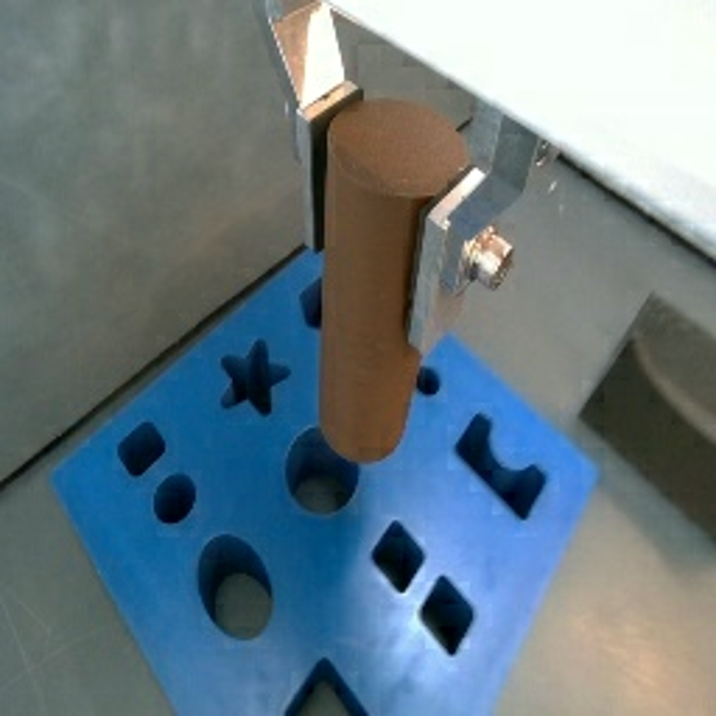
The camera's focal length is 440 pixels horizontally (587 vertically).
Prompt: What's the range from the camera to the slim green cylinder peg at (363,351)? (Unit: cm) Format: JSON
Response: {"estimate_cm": null}

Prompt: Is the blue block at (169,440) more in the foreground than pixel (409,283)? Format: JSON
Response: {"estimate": false}

